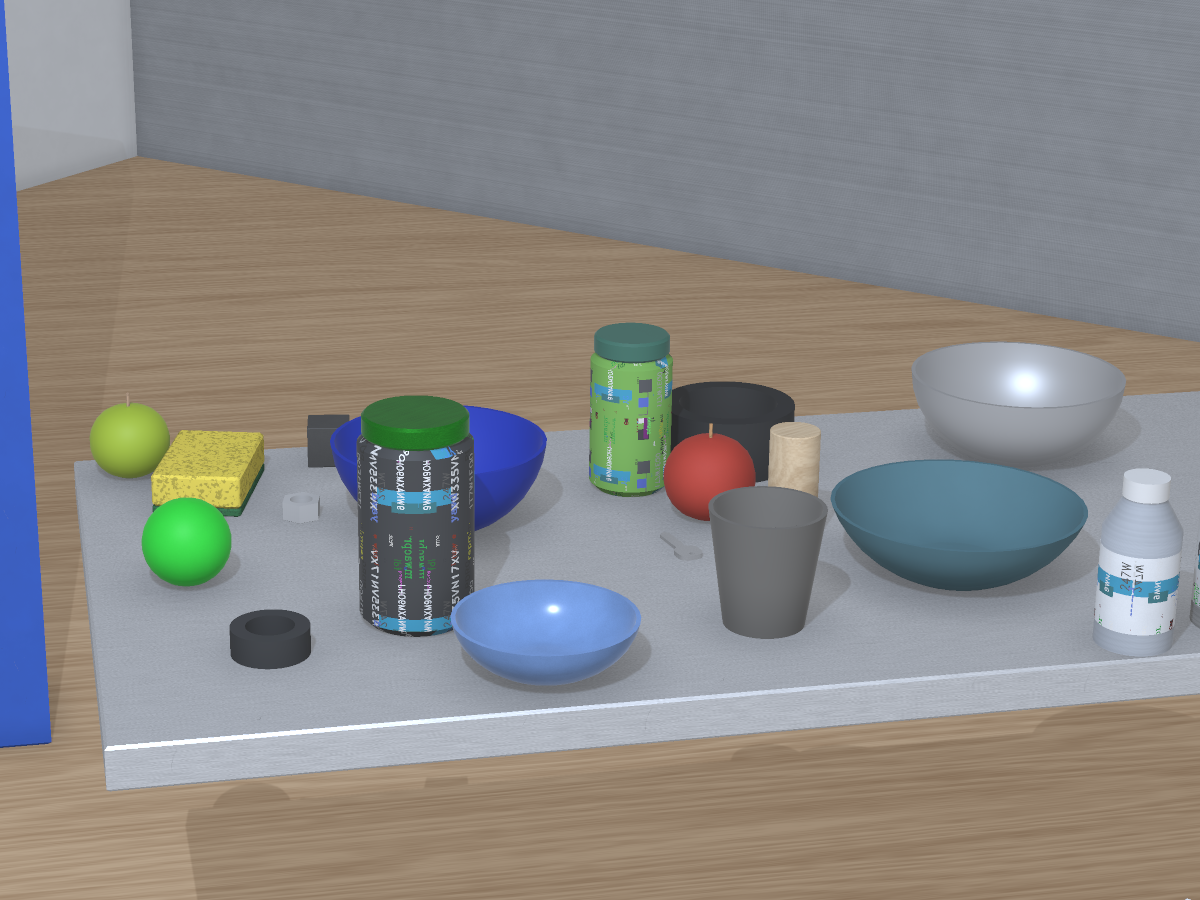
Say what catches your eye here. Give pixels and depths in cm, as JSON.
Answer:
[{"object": "ball", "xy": [186, 541], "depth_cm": 174.5}, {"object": "bowl", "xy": [958, 521], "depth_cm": 188.0}]

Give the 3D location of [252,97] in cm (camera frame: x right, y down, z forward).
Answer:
(-73.8, -74.8, 553.4)

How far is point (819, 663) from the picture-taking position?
1.676 metres

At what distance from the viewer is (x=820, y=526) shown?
1.693 metres

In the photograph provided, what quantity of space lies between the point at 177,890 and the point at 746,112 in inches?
100.51

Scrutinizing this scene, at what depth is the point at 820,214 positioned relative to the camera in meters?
4.900

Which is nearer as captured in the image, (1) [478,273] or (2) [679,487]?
(2) [679,487]

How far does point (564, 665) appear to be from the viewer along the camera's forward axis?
1601mm

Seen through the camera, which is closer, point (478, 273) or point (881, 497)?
point (881, 497)

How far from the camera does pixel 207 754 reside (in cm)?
156.5

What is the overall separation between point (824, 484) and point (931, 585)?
22.0 centimetres

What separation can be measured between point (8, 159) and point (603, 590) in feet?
4.400

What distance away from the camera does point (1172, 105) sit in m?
4.480

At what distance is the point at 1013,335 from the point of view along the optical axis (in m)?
4.601

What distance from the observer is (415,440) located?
5.435 ft

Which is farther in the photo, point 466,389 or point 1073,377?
point 466,389

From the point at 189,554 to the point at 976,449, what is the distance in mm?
623

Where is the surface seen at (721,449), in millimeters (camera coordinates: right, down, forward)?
(88, 0, 1881)
